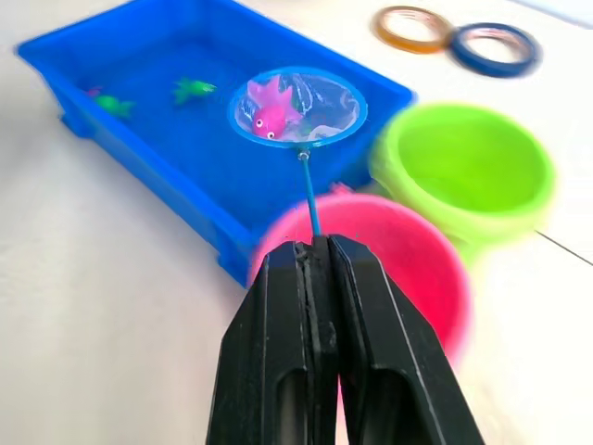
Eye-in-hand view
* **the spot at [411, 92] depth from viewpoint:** 302 millimetres.
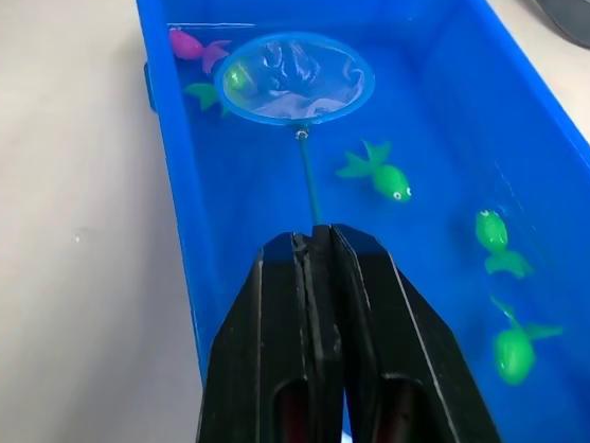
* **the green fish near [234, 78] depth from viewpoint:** 191 millimetres.
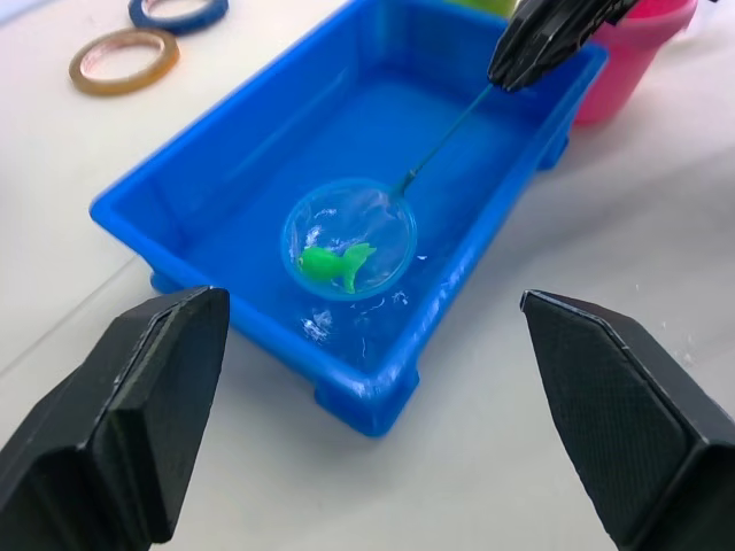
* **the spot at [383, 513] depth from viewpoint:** 205 millimetres.
